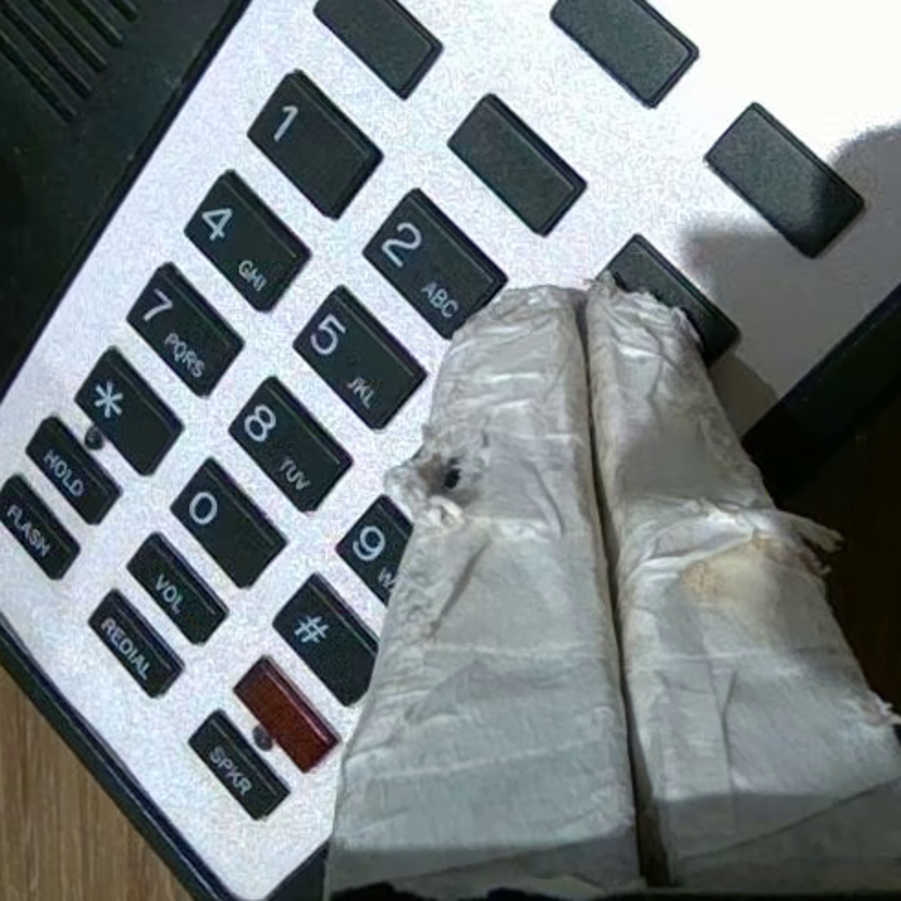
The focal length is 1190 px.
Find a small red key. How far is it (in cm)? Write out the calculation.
Position in the image: (289, 712)
Opposite edges: (246, 674), (325, 757)
Size in pixels = sqrt((325 - 246)^2 + (757 - 674)^2) = 115 px
True size ≈ 1.6 cm
Distance from the camera = focal length * true size / size in pixels = 1190 * 1.6 / 115 = 16.6 cm
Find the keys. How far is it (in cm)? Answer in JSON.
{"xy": [361, 361], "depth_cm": 14.7}
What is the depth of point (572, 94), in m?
0.129
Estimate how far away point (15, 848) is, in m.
0.218
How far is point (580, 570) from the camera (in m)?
0.086
